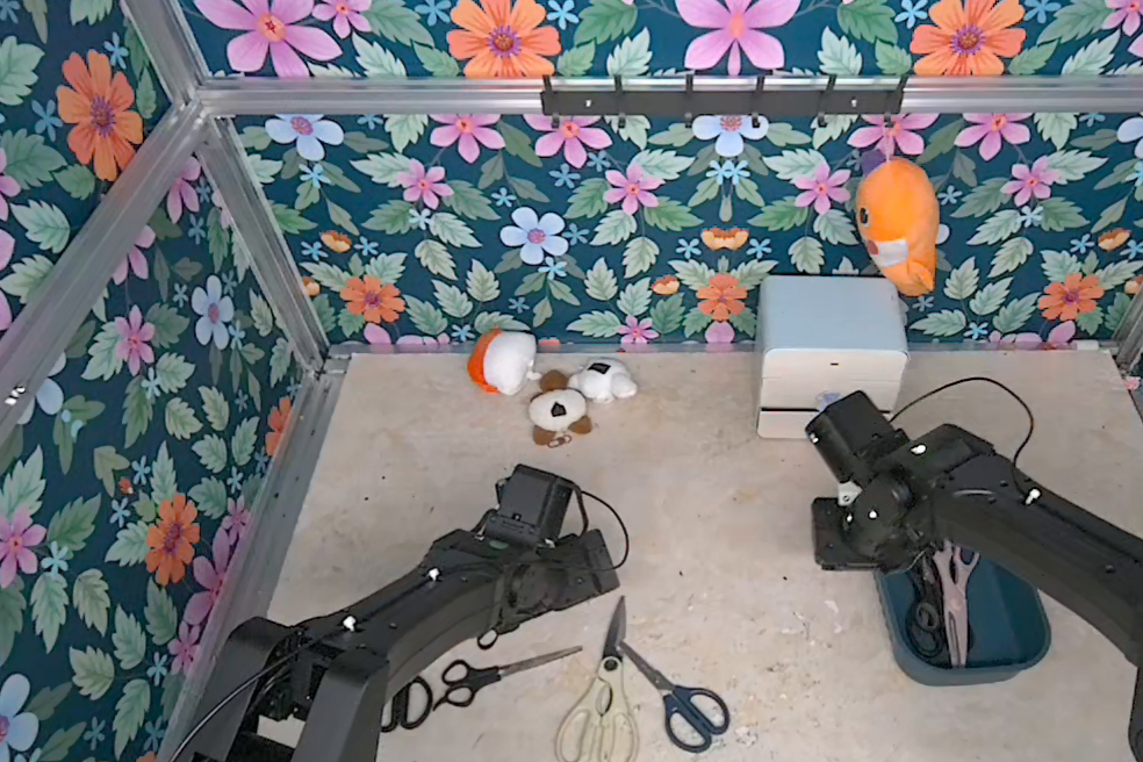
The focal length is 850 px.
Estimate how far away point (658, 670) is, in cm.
92.5
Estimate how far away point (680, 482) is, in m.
1.093
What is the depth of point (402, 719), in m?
0.887
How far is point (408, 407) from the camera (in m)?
1.180
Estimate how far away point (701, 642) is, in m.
0.949
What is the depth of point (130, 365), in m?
0.881
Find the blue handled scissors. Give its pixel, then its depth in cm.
(692, 716), 89.2 cm
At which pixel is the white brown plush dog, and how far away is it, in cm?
(558, 410), 111.3 cm
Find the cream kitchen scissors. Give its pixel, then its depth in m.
(603, 730), 0.878 m
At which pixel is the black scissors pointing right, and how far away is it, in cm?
(459, 680), 91.7 cm
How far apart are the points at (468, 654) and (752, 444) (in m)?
0.439
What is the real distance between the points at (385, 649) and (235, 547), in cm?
68.5
